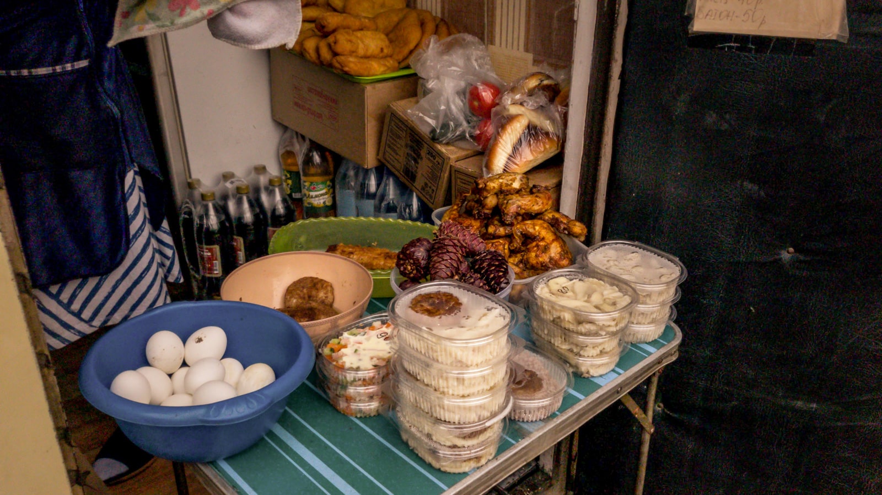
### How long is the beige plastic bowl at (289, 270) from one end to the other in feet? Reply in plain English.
In real life, the beige plastic bowl at (289, 270) is about 0.8 feet long.

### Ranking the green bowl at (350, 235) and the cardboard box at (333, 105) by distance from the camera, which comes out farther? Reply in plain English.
Given the green bowl at (350, 235) and the cardboard box at (333, 105), the farther one from the lens is the cardboard box.

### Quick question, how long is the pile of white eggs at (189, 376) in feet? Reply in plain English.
The maximum extent of the pile of white eggs at (189, 376) is roughly 0.7 feet.

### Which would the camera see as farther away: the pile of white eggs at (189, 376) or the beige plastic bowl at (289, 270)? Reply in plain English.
Of the pile of white eggs at (189, 376) and the beige plastic bowl at (289, 270), the one farther from the camera is the beige plastic bowl.

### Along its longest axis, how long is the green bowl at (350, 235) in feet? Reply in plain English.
In real life, the green bowl at (350, 235) is about 1.1 feet long.

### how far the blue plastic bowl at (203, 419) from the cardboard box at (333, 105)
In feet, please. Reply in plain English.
The segment joining the blue plastic bowl at (203, 419) and the cardboard box at (333, 105) has a length of 3.5 feet.

